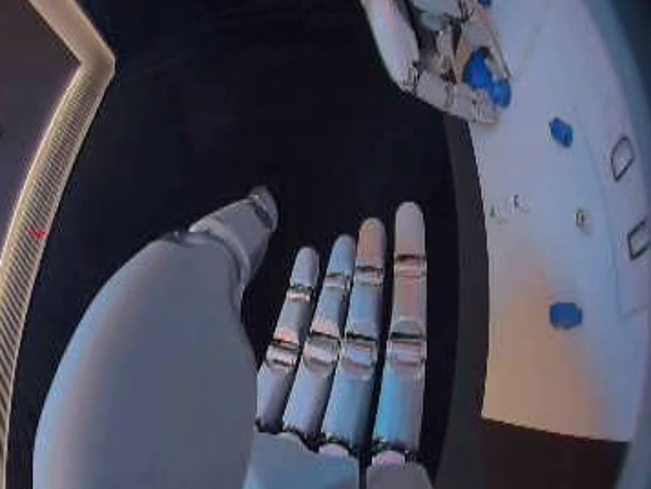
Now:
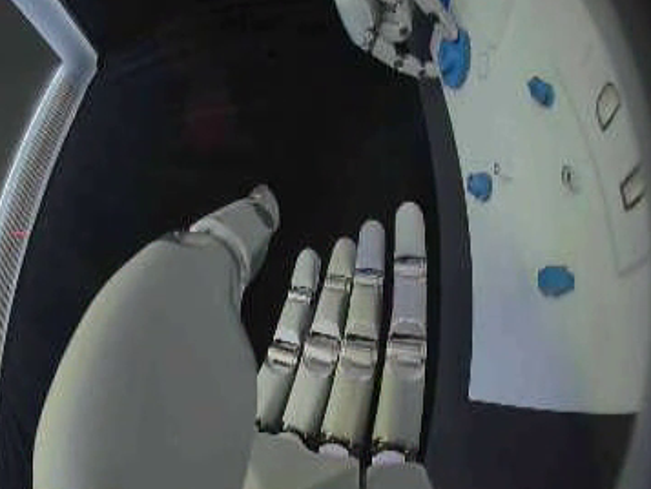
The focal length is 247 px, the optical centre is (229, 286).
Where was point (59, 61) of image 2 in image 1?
[77, 63]
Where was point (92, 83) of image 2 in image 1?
[109, 85]
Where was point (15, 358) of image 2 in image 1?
[30, 355]
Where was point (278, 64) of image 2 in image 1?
[296, 72]
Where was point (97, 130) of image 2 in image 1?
[115, 133]
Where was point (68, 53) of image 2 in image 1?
[86, 55]
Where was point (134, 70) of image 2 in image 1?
[151, 73]
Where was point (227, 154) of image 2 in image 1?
[246, 162]
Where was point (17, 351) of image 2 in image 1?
[32, 348]
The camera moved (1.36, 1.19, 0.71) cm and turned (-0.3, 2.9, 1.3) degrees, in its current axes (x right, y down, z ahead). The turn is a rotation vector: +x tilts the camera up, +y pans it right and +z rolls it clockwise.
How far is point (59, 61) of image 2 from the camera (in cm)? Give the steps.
Match in image 1: (77, 63)
Lens distortion: too large to triangulate
Depth ≈ 106.8 cm
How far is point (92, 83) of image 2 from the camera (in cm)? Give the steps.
Match in image 1: (109, 85)
Lens distortion: too large to triangulate
Depth ≈ 115.2 cm
